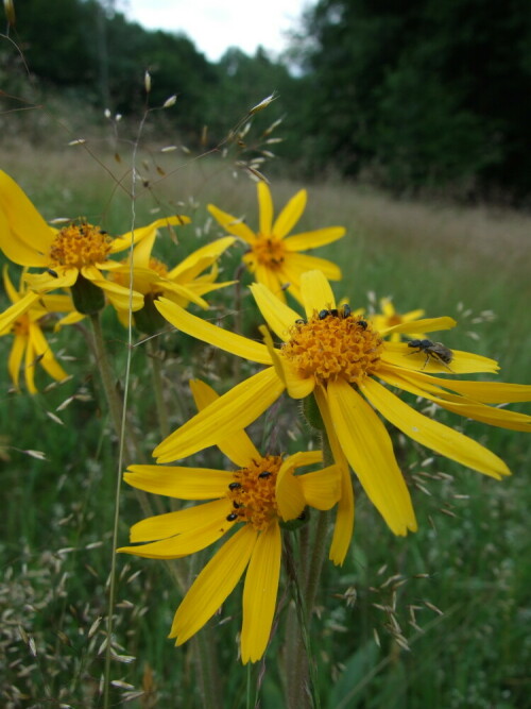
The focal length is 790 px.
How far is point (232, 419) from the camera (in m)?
0.159
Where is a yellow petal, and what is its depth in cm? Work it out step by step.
Location: (345, 486)
Edges: (320, 386), (343, 560)
Size in pixels = √((343 - 320)² + (560 - 386)²) = 176 px
True size ≈ 3.4 cm
Depth = focal length × true size / size in pixels = 790 × 3.4 / 176 = 15.3 cm
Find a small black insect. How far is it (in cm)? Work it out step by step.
Location: (432, 351)
Edges: (408, 342), (452, 358)
Size in pixels = √((452 - 408)² + (358 - 342)²) = 47 px
True size ≈ 1.1 cm
Depth = focal length × true size / size in pixels = 790 × 1.1 / 47 = 18.5 cm
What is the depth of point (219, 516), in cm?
17.2
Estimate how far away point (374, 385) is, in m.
0.170
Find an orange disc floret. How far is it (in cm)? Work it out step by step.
Location: (333, 347)
Edges: (283, 344), (381, 350)
Size in pixels = √((381 - 283)² + (350 - 344)²) = 98 px
True size ≈ 2.2 cm
Depth = focal length × true size / size in pixels = 790 × 2.2 / 98 = 17.7 cm
